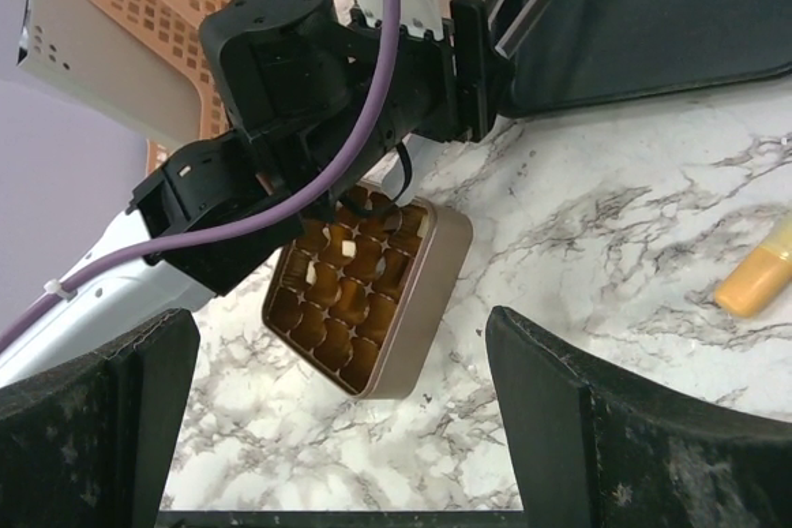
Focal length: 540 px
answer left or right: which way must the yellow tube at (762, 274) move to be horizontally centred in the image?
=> left
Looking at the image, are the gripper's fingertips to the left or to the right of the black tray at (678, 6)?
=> left
